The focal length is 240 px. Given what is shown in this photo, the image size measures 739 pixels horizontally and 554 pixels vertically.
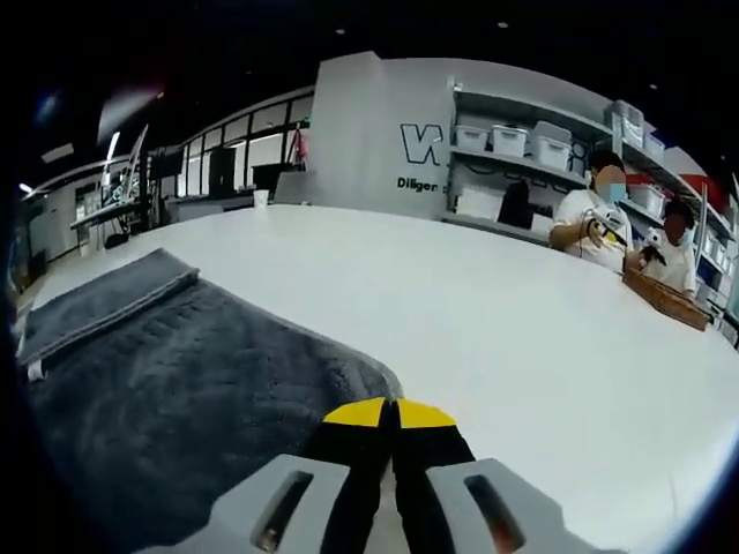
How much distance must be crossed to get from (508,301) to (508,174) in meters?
2.84

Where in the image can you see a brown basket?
(664, 294)

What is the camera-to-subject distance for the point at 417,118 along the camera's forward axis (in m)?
2.50

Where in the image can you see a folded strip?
[104,294]

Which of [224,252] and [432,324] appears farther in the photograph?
[224,252]

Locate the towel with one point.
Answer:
(173,381)

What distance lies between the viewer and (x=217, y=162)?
86.87 inches

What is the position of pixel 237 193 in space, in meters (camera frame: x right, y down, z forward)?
(-1.731, -1.130, 2.426)

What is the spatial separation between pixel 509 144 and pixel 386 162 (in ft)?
5.18

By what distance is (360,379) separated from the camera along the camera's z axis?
13.0cm

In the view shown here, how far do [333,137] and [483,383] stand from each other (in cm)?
333.4

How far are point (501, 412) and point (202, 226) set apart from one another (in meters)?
0.81

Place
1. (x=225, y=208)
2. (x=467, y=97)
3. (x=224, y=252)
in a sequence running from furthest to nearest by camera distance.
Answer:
(x=225, y=208)
(x=467, y=97)
(x=224, y=252)

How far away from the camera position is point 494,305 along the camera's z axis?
25.2 cm

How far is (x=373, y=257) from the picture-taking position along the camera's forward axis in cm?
37.0

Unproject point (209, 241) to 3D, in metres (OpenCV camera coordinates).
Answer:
(-0.360, -0.094, 0.416)

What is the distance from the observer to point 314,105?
2586 mm

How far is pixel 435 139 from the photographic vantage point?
255.1cm

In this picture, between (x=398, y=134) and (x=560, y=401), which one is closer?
(x=560, y=401)

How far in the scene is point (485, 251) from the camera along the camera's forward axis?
0.49 m
